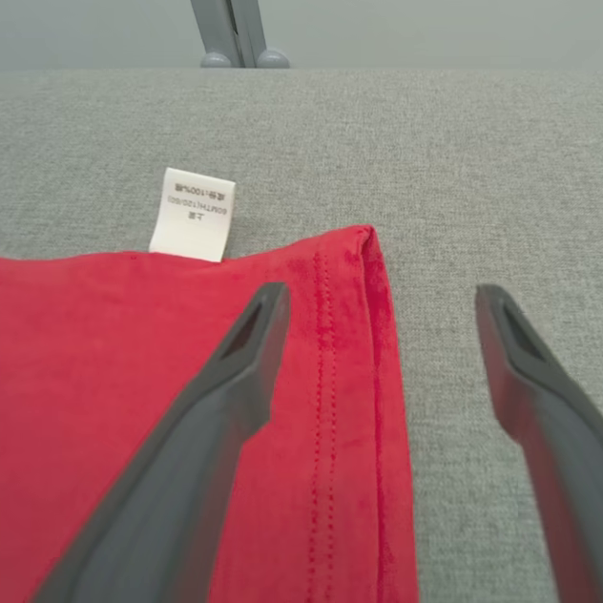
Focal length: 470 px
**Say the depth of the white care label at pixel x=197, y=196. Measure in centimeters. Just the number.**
17.2

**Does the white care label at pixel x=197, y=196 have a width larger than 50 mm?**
No

